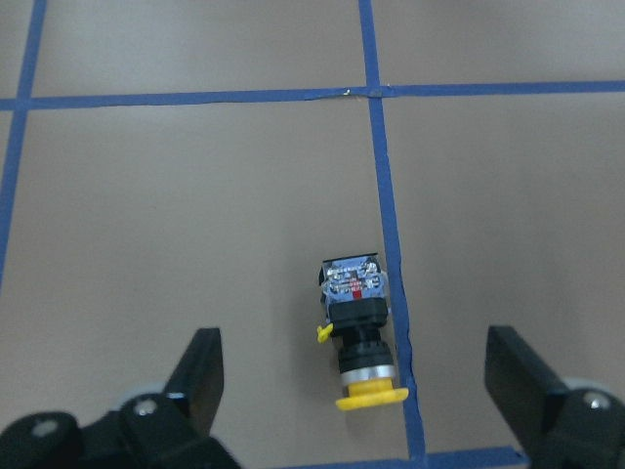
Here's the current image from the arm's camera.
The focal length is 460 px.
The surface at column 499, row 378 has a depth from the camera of 13.6 centimetres.
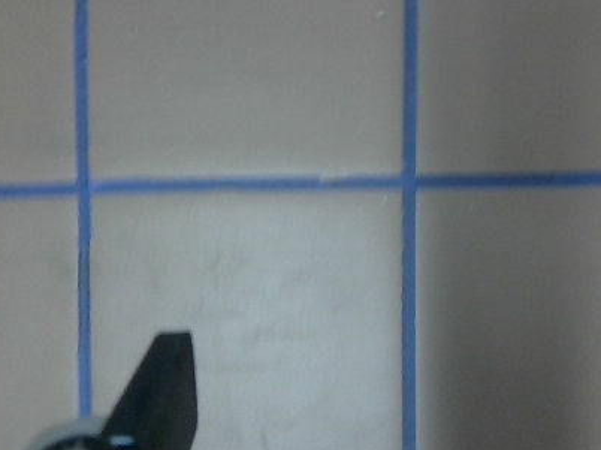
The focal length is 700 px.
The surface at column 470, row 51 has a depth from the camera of 47.5 centimetres.
